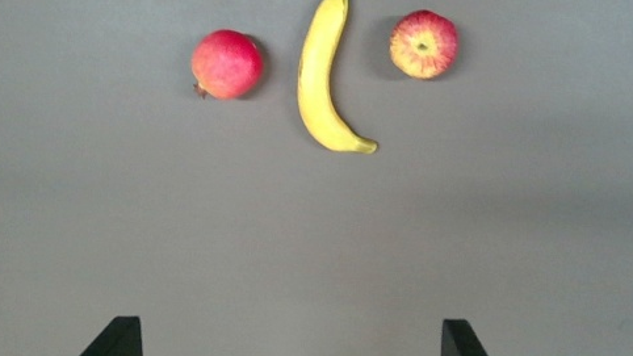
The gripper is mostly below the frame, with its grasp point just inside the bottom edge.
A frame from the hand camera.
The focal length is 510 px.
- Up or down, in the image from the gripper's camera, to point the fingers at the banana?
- up
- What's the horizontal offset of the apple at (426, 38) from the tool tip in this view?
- 118 mm to the right
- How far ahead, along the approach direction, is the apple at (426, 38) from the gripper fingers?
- 386 mm
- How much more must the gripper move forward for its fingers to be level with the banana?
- 434 mm
